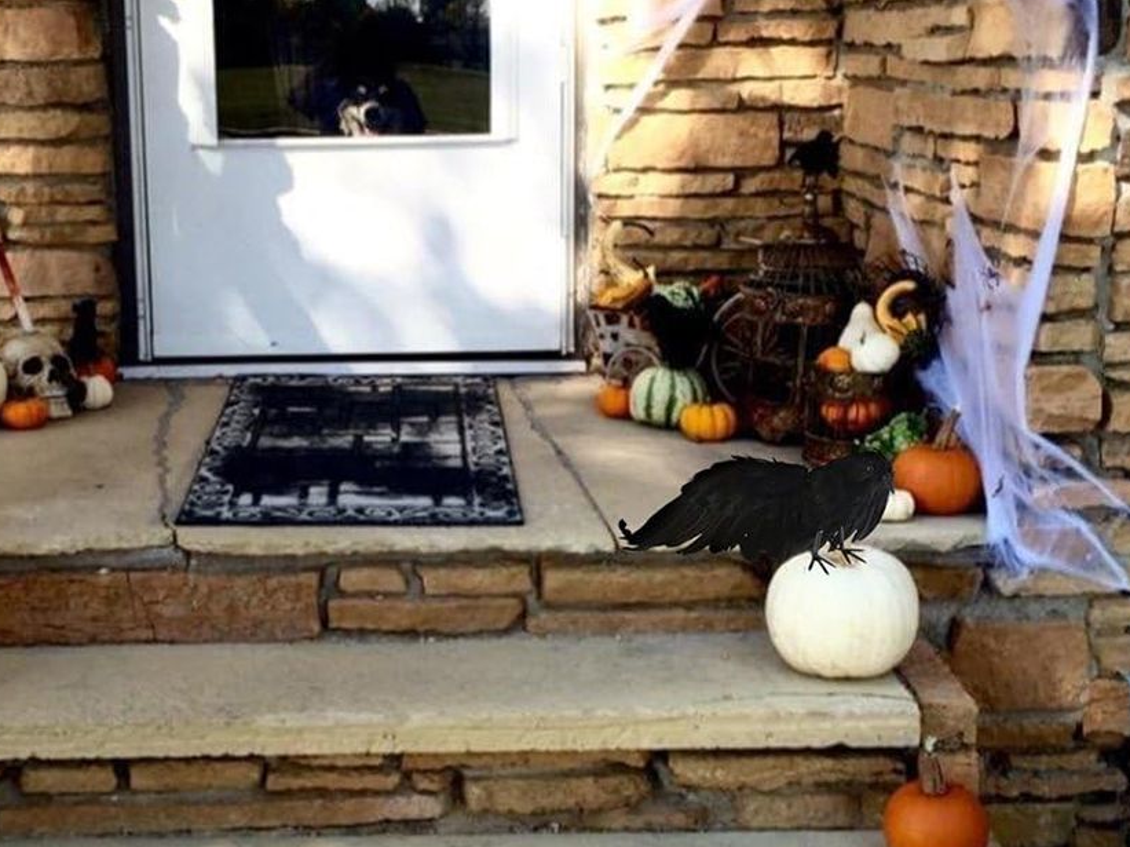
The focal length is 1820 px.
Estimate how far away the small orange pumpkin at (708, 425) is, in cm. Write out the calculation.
Endpoints: (678, 422), (738, 422)
Real size ≈ 12.5 cm
Apparent size = 738 - 678 = 60 px
Distance from the camera = focal length · real size / apparent size = 1820 · 12.5 / 60 = 379.2 cm
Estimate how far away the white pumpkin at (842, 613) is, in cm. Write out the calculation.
Endpoints: (764, 613), (919, 613)
Real size ≈ 23.9 cm
Apparent size = 919 - 764 = 155 px
Distance from the camera = focal length · real size / apparent size = 1820 · 23.9 / 155 = 280.6 cm
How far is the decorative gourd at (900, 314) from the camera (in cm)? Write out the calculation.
Endpoints: (899, 279), (899, 343)
Real size ≈ 12.1 cm
Apparent size = 343 - 279 = 64 px
Distance from the camera = focal length · real size / apparent size = 1820 · 12.1 / 64 = 344.1 cm
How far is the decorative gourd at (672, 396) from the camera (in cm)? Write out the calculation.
Endpoints: (628, 396), (707, 396)
Real size ≈ 16.8 cm
Apparent size = 707 - 628 = 79 px
Distance from the camera = focal length · real size / apparent size = 1820 · 16.8 / 79 = 387.0 cm
